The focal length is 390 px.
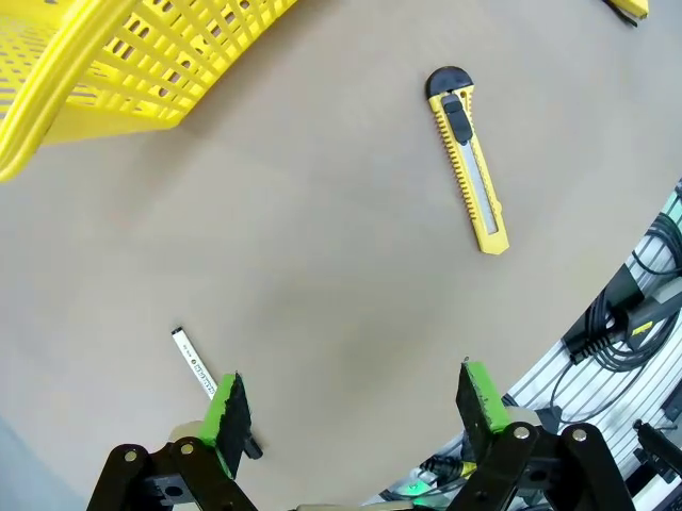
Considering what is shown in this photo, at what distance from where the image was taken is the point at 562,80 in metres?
0.260

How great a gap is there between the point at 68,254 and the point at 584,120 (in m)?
0.467

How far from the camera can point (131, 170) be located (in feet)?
0.905

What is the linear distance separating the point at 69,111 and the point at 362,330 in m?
0.247

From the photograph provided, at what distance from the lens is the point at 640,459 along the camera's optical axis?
16.57 inches

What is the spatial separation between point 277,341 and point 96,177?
0.208 m

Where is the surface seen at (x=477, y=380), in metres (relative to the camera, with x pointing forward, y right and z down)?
(0.120, 0.047, 0.041)

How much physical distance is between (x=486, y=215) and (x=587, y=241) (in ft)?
0.340

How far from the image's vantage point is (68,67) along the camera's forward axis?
90mm

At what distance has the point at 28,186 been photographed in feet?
0.908

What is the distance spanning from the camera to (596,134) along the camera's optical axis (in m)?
0.267

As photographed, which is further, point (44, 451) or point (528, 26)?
point (44, 451)

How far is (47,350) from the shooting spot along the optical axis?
307 millimetres

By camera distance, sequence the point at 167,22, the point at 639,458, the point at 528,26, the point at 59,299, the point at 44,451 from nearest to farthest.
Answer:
1. the point at 167,22
2. the point at 528,26
3. the point at 59,299
4. the point at 44,451
5. the point at 639,458

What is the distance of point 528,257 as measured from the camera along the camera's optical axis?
286mm

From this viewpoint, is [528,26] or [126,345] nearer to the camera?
[528,26]

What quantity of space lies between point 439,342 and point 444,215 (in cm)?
10.1

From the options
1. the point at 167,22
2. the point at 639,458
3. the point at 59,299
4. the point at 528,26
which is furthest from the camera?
the point at 639,458

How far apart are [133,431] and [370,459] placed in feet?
0.766

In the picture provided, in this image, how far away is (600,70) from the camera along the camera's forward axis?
0.256 m

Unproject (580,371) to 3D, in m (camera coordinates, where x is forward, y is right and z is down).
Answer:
(0.459, 0.343, 0.160)

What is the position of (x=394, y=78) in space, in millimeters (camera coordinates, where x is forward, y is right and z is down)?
(263, 41, -135)

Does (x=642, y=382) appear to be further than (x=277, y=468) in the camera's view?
Yes
